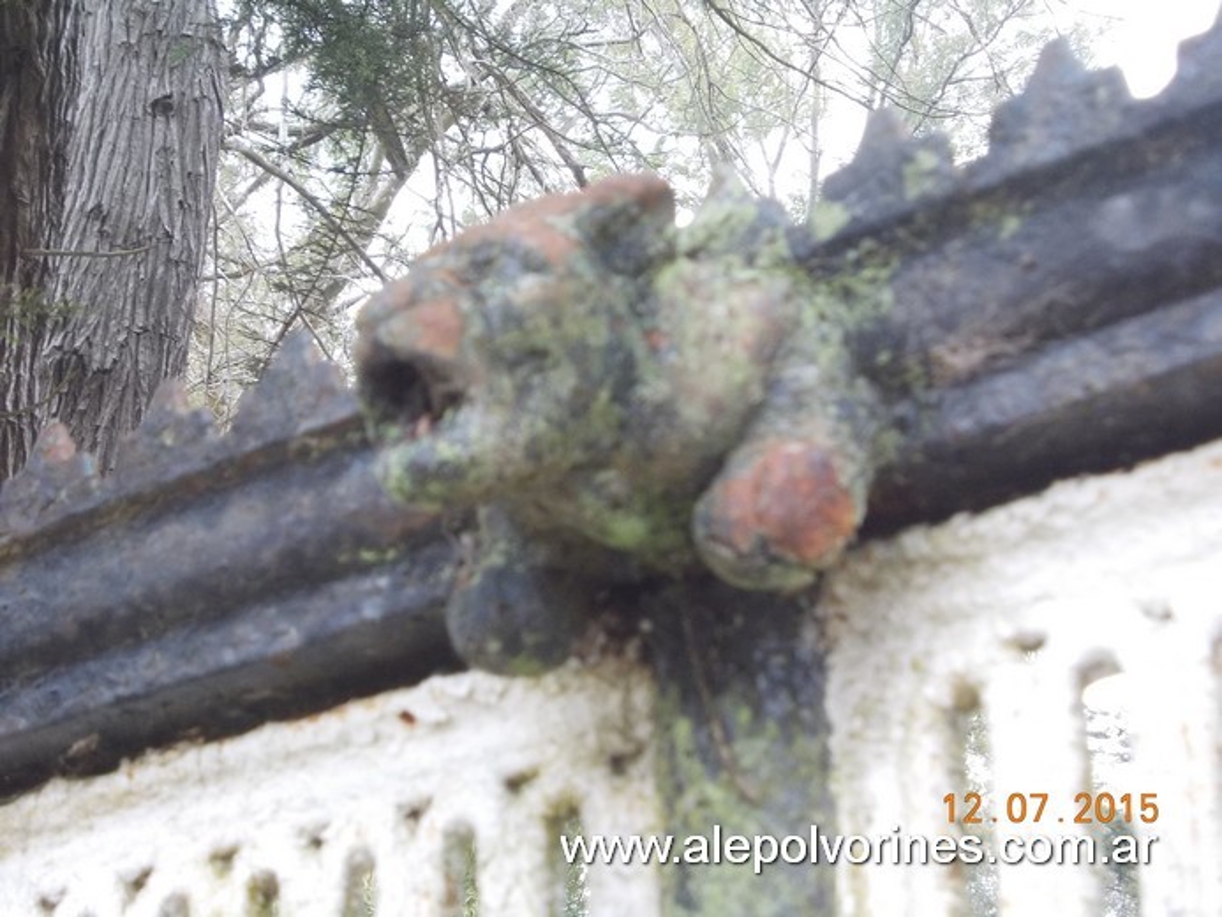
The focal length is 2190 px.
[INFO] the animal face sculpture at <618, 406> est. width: 16.1 centimetres
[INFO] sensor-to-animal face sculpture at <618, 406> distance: 74.0 centimetres
